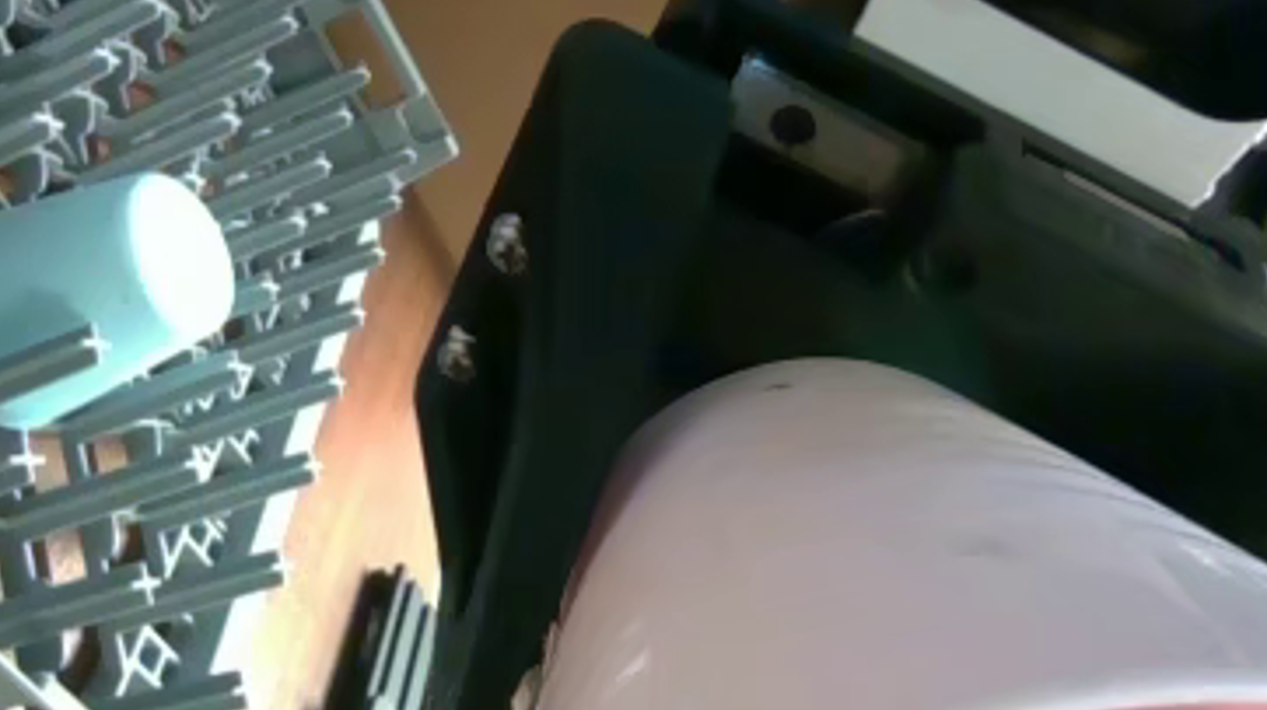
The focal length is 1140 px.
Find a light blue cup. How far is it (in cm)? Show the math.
Location: (99, 260)
Opposite edges: (28, 208), (121, 384)
Size in pixels = sqrt((121 - 28)^2 + (384 - 208)^2) = 199 px
Actual size: about 6.6 cm
Distance = focal length * actual size / size in pixels = 1140 * 6.6 / 199 = 37.8 cm
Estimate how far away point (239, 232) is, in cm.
57.8
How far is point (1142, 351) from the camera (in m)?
0.140
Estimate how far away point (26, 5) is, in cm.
48.5
